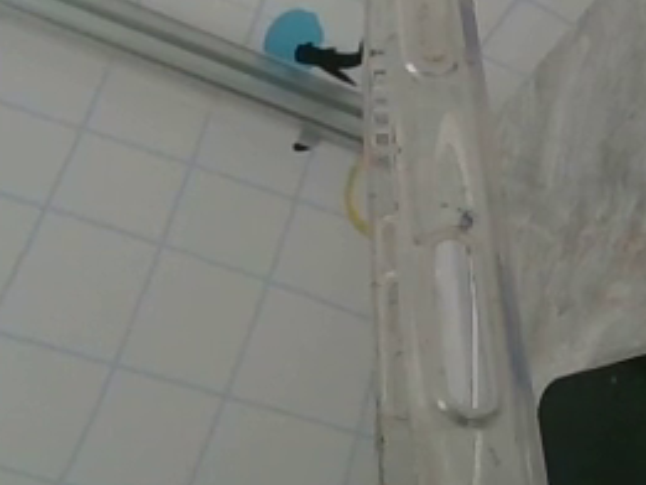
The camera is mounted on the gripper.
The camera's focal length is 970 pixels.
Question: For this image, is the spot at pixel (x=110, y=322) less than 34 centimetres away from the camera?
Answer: no

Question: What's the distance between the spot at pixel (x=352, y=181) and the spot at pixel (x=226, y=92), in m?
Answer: approx 0.121 metres

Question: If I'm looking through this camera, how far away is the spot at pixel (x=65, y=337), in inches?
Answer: Its depth is about 27.2 inches.

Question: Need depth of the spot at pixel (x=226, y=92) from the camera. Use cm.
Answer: Close to 77.5 centimetres.

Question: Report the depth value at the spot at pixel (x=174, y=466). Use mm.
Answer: Roughly 676 millimetres from the viewpoint.

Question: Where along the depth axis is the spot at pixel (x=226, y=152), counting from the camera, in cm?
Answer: Around 77.2 centimetres.

